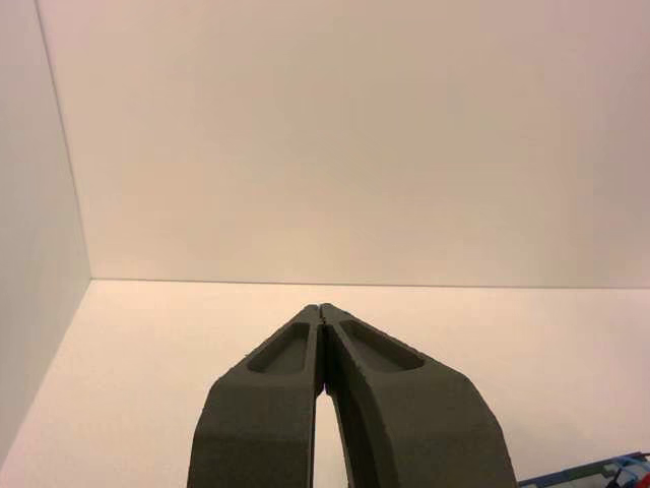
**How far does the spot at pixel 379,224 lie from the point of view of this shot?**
approximately 721 millimetres

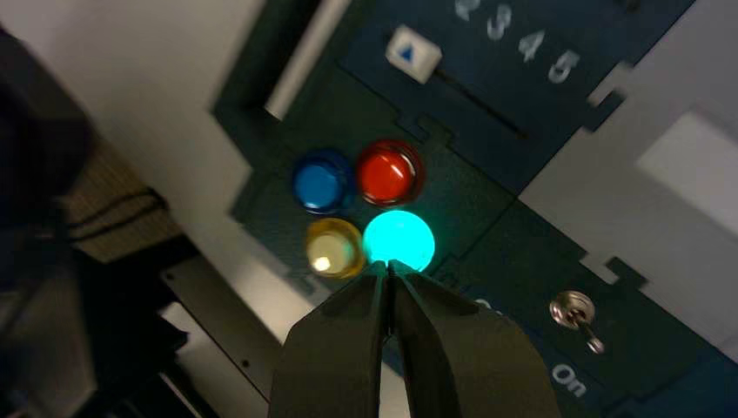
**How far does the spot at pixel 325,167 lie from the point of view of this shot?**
approximately 174 millimetres

